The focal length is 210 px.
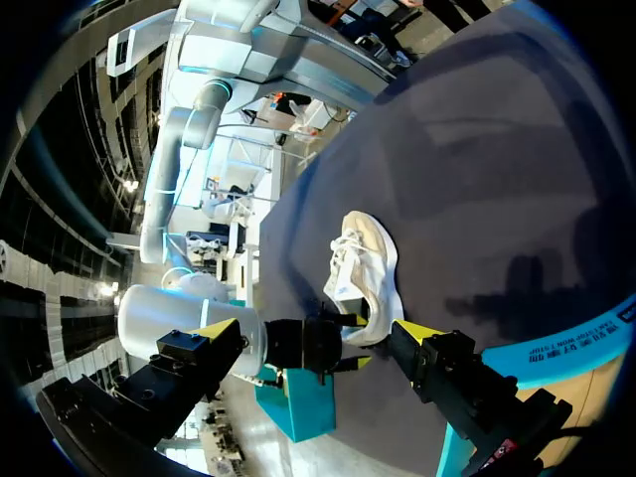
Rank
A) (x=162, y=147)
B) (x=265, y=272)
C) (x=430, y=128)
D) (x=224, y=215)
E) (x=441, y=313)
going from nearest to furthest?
(x=441, y=313), (x=430, y=128), (x=162, y=147), (x=265, y=272), (x=224, y=215)

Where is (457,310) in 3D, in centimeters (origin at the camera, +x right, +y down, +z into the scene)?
(23.0, 10.9, 27.2)

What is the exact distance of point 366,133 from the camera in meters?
0.512

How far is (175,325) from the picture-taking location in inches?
7.41

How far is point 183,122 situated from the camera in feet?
1.427

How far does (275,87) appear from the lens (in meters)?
0.673

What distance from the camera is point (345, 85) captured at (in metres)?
0.686

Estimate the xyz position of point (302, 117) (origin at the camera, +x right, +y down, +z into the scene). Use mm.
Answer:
(-160, -1499, 2186)

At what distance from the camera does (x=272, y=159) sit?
3.333 m

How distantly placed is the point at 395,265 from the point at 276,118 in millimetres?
3074

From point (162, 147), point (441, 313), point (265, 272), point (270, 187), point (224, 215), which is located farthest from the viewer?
point (224, 215)

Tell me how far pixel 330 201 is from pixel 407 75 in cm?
44.7

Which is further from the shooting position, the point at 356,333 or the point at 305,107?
the point at 305,107

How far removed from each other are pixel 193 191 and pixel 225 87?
1.600m

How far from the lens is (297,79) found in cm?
67.8

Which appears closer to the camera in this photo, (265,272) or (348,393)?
(348,393)

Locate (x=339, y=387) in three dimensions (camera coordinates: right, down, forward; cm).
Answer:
(6.5, 39.6, 48.1)

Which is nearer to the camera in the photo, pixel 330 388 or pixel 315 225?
pixel 330 388

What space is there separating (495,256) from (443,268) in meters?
0.097

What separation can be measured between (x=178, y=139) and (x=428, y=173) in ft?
2.124

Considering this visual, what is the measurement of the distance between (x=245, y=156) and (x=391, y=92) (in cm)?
338.5

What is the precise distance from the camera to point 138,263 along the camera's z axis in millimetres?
4995

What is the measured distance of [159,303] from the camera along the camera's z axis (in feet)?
0.643
